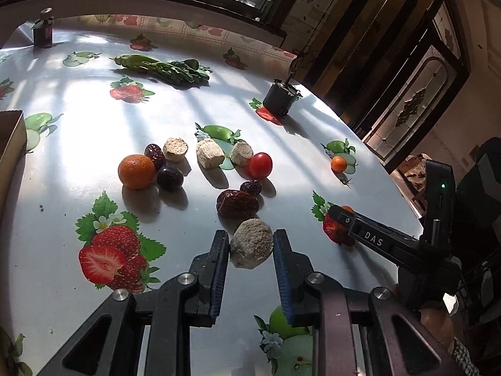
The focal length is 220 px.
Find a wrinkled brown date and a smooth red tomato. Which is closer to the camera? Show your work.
Wrinkled brown date: pixel (232, 204), depth: about 20.6 cm
Smooth red tomato: pixel (260, 165), depth: about 26.1 cm
Depths: 20.6 < 26.1
Closer to the camera: wrinkled brown date
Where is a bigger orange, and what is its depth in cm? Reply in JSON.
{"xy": [137, 172], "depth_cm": 17.5}
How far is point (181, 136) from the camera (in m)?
0.268
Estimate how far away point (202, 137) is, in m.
0.286
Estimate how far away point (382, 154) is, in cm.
248.9
